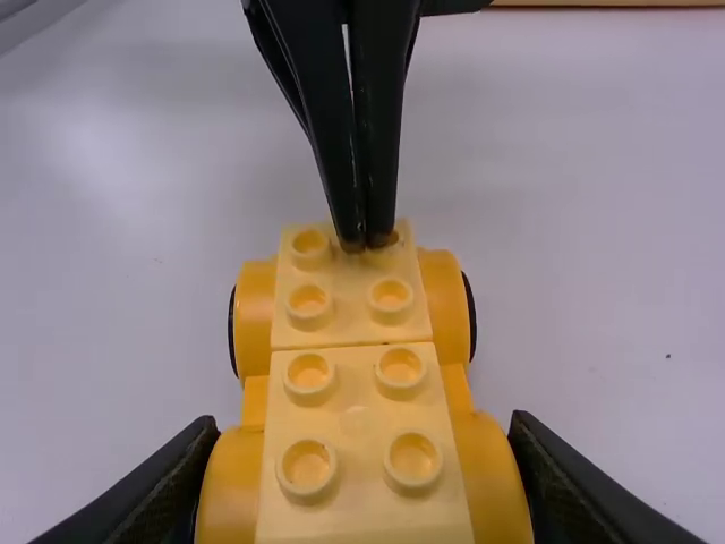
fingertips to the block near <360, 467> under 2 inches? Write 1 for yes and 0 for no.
1
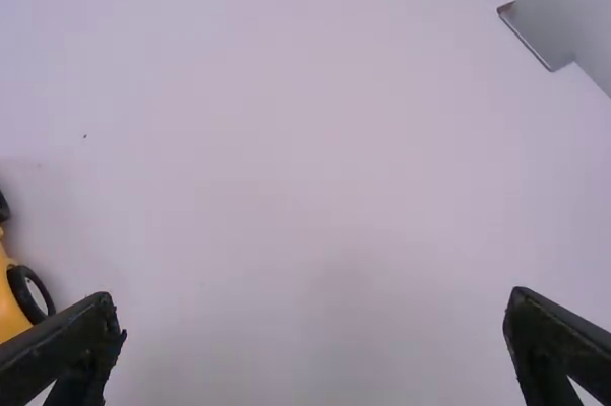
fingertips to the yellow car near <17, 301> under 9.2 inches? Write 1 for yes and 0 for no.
1
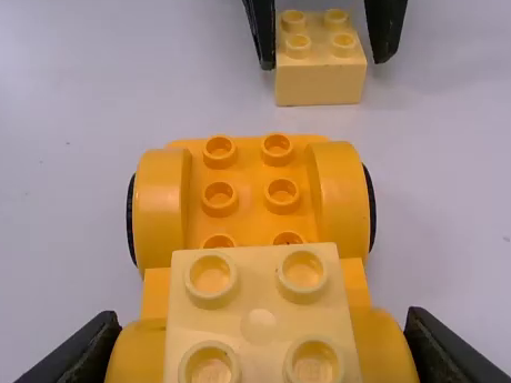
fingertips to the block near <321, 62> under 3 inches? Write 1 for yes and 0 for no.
0
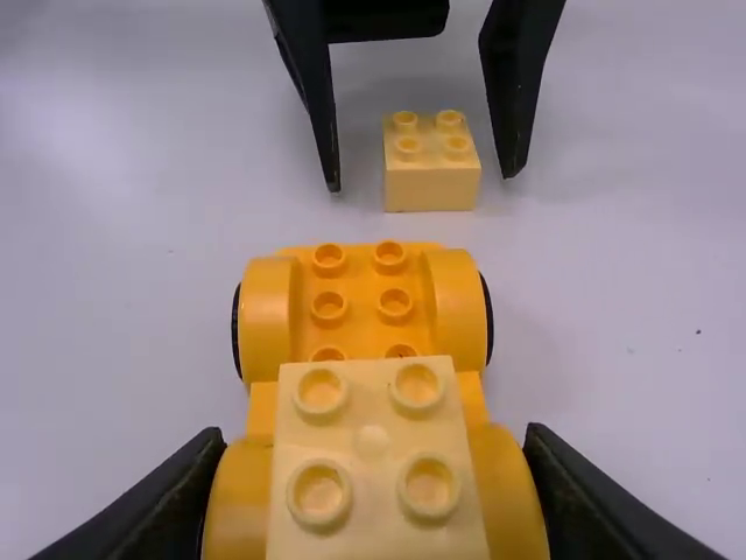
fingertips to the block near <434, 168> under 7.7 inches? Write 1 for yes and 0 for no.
1
